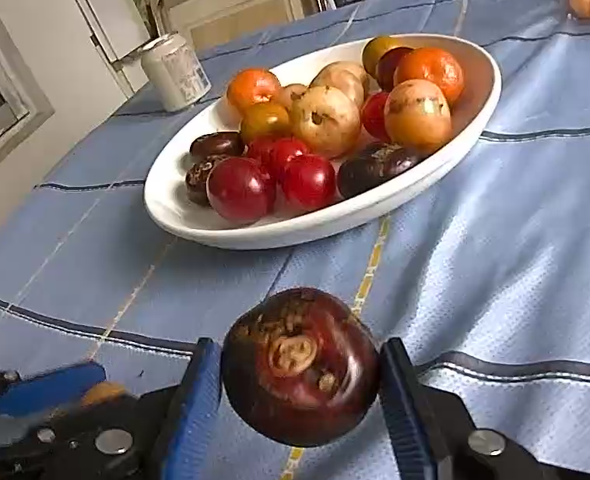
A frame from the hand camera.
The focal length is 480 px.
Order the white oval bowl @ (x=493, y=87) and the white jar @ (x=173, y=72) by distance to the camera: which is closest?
the white oval bowl
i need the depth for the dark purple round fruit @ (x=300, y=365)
10.7 cm
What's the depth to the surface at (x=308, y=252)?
26.1 cm
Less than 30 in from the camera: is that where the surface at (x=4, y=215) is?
no
